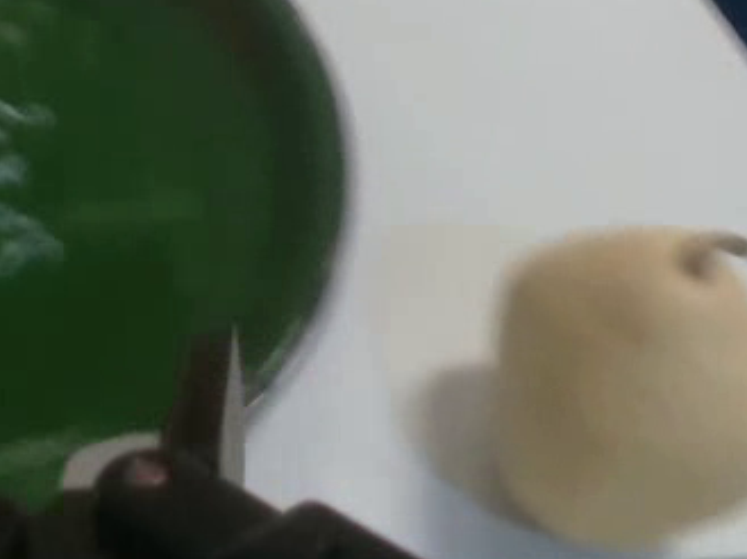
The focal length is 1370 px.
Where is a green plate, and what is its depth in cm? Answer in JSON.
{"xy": [123, 321], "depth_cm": 36.1}
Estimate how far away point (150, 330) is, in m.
0.360
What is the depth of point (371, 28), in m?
0.450
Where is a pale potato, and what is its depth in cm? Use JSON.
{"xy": [645, 385], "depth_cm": 30.3}
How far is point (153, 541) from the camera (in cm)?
12.1
